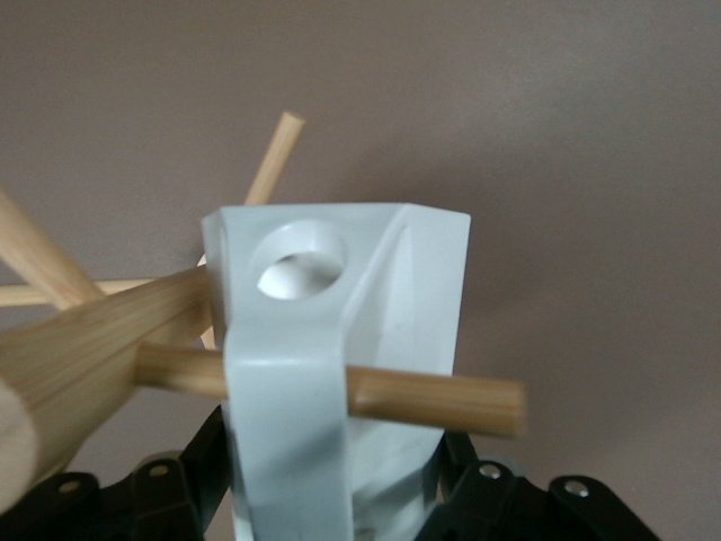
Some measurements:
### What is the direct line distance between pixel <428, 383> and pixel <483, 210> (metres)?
0.289

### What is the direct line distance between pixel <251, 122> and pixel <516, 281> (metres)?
0.246

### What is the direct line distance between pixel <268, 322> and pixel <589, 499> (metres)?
0.083

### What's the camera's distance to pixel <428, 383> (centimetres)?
8.6

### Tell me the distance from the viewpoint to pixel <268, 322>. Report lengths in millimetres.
90

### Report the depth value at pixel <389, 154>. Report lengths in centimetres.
34.2

